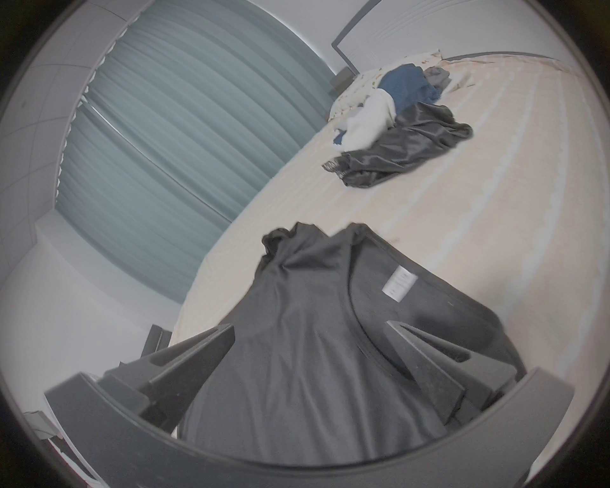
which one is more distant pixel (284, 95) or pixel (376, 386) pixel (284, 95)
which one is more distant pixel (199, 305) or pixel (213, 108) pixel (213, 108)
which one is more distant pixel (281, 162) or pixel (407, 295) pixel (281, 162)
Tell me if pixel (249, 383) is beyond 10 centimetres from the camera. yes
How much distance lies between pixel (199, 305) and pixel (407, 295), point to point in cm? 77.8
Checking: how far is pixel (213, 108) from pixel (249, 383) in cm? 173.7
